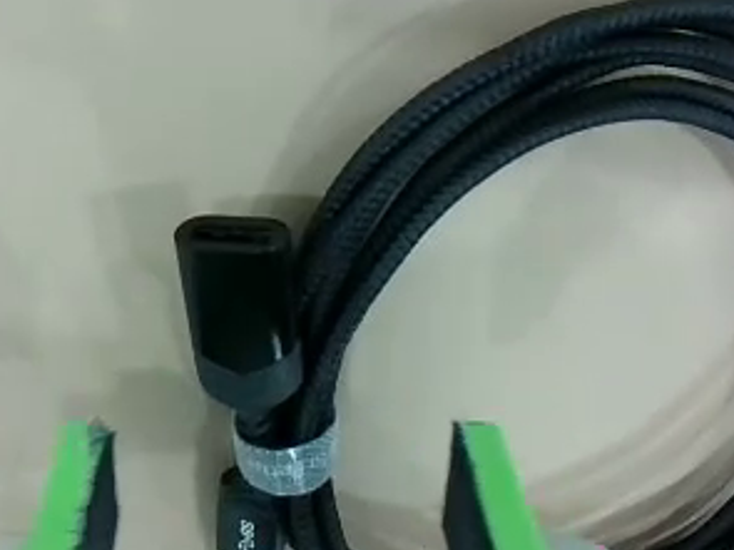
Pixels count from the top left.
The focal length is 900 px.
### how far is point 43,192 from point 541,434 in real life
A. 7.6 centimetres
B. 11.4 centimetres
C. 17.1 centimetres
B. 11.4 centimetres

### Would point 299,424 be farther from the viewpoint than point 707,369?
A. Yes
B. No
B. No

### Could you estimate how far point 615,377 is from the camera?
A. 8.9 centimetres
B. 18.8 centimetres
B. 18.8 centimetres

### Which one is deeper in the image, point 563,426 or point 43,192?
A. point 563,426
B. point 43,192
A. point 563,426

